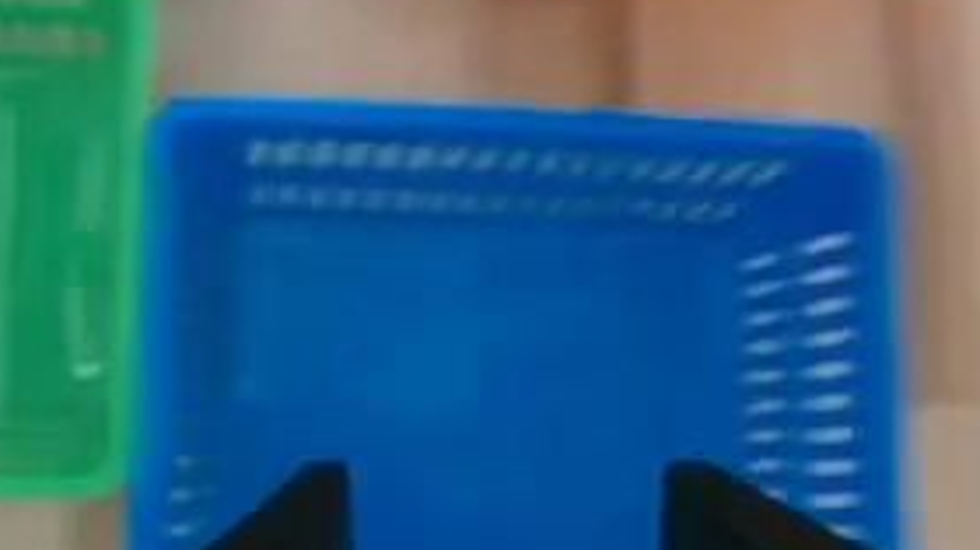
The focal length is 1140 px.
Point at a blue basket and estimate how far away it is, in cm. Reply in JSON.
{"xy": [509, 387], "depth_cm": 27.2}
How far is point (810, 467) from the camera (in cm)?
25.4
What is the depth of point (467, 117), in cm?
21.9
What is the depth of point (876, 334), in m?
0.231
